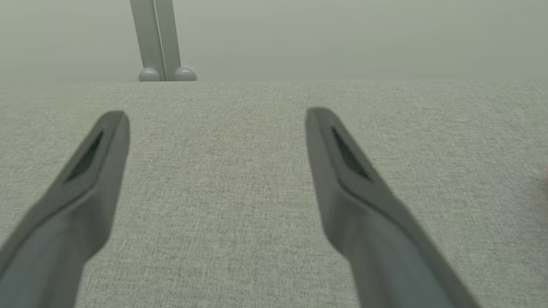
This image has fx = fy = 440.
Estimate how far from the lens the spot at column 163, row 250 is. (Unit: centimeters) About 26.5 centimeters.
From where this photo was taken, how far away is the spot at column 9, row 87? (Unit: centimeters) About 45.7 centimeters.
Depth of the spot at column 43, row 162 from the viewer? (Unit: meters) About 0.330 meters.
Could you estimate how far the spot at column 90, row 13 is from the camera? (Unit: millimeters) About 702 millimeters.
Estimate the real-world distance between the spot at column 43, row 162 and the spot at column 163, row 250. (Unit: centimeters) About 14.2 centimeters.
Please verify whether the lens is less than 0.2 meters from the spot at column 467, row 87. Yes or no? No.
